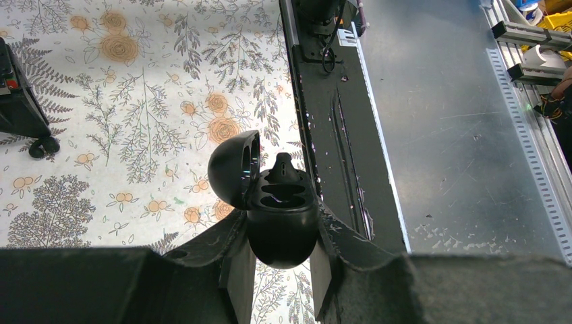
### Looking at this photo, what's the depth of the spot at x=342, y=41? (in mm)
499

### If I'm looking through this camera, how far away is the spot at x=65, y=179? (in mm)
313

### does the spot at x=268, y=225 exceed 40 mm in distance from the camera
yes

